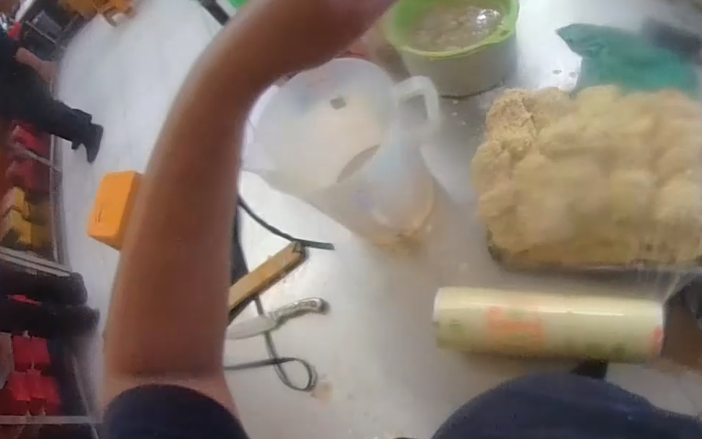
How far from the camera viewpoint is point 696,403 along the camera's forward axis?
1.00 meters

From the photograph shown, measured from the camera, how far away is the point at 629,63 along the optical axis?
2.235 ft

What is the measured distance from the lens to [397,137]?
0.57 metres

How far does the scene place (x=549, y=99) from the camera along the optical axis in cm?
59.2

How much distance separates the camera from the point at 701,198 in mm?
461

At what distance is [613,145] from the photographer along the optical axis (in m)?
0.53

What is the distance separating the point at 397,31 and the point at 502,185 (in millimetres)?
327

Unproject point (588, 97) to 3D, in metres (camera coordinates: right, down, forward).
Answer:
(0.337, -0.197, 0.586)

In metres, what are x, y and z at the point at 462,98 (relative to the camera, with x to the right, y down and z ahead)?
(0.194, -0.226, 0.790)

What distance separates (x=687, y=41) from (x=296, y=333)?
36.64 inches

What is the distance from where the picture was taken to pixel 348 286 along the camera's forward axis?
2.508ft

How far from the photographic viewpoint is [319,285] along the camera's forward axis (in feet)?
2.56

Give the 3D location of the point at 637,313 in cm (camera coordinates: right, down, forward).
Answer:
(36.4, 11.4, 48.3)

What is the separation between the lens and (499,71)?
0.78 meters
